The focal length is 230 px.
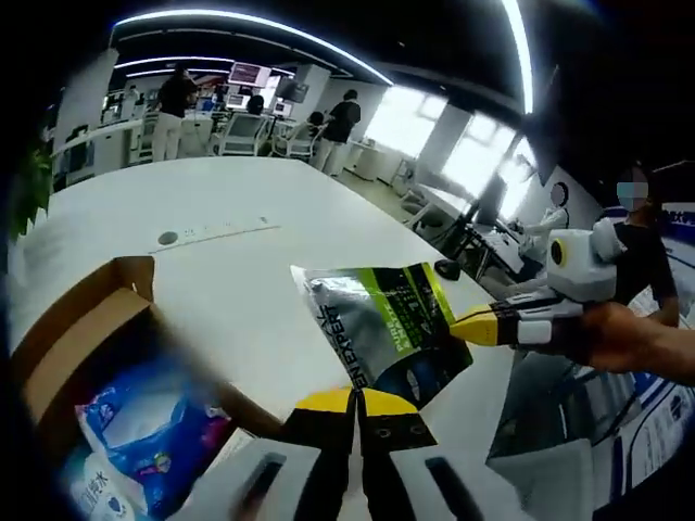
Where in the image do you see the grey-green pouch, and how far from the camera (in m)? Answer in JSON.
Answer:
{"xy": [380, 321], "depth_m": 0.153}

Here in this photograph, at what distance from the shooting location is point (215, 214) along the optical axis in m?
0.405

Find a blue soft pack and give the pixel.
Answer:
(141, 429)

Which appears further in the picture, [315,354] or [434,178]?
[434,178]

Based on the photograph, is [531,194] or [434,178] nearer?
[531,194]

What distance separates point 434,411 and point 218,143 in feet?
9.066

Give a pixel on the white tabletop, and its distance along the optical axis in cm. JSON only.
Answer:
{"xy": [250, 272], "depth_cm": 32.8}

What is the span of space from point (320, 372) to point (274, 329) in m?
0.081

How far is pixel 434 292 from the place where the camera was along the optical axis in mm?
203

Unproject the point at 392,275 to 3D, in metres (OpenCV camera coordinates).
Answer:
(0.028, -0.006, 0.186)

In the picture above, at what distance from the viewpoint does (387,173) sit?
414.6 centimetres

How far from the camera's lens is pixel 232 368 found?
21.1 cm

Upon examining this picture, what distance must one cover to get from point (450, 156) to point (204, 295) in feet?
14.170

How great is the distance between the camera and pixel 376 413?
80 millimetres

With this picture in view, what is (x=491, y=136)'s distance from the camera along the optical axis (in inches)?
112.03

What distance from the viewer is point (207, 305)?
0.253m

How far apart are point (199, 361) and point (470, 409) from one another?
0.373 metres

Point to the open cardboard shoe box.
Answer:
(65, 337)

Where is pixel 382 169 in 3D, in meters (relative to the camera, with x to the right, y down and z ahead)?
(0.496, -2.245, 4.177)

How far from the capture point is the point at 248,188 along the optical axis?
1.821 feet

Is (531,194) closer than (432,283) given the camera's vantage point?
No
